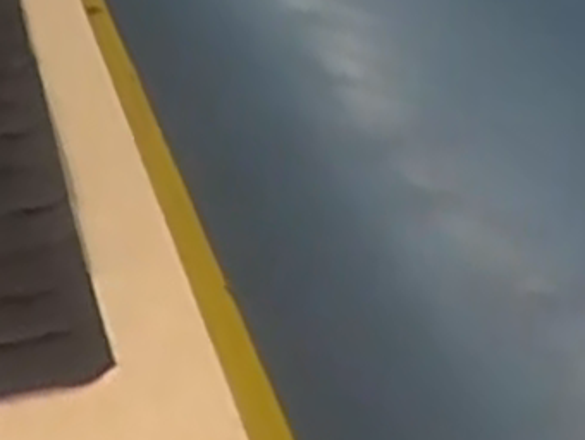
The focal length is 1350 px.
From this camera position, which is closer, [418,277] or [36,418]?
[36,418]

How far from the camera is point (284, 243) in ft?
5.565

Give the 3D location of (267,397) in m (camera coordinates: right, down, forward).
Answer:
(-0.027, 0.184, 1.424)

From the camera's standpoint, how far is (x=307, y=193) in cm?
173.2

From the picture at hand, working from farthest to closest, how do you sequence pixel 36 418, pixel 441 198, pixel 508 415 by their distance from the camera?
pixel 441 198, pixel 508 415, pixel 36 418

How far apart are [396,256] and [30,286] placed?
127.5 cm

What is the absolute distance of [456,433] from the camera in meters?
1.580

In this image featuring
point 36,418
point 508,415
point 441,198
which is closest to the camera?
point 36,418

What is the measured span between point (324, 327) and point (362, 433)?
140 millimetres

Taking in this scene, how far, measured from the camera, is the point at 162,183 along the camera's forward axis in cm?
165.2

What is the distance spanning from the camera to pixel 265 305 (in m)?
1.665

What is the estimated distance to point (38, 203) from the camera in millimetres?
475

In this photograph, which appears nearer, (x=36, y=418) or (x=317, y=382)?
(x=36, y=418)

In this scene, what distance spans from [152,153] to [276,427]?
17.18 inches

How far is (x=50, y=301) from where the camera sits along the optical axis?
0.443 m

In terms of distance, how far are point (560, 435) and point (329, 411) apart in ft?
0.855

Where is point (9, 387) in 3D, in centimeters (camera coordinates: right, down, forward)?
(-8.7, 5.2, 41.7)

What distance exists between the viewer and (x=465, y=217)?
1.764m

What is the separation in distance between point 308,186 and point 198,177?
0.463 feet

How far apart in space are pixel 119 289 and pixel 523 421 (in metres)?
1.183

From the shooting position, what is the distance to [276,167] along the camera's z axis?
1759 millimetres

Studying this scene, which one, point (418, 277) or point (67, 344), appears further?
point (418, 277)

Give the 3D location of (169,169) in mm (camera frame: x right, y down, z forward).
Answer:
(-151, -62, 1658)
